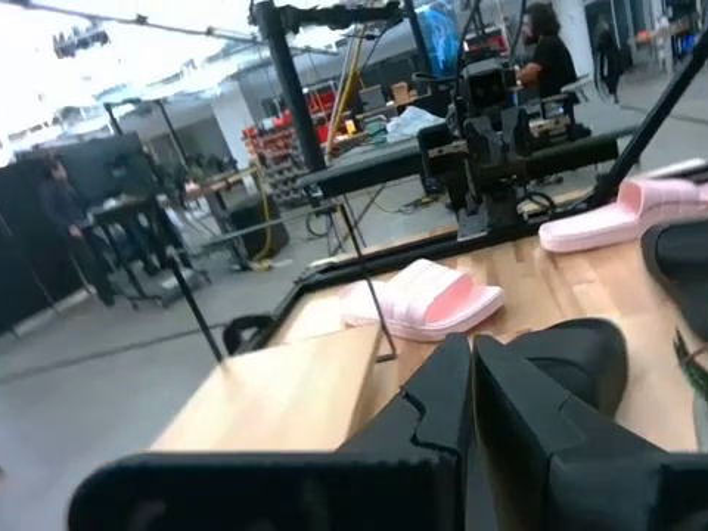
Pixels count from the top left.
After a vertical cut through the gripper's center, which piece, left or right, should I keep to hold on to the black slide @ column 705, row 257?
right
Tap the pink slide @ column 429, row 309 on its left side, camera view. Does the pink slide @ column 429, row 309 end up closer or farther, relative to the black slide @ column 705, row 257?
closer
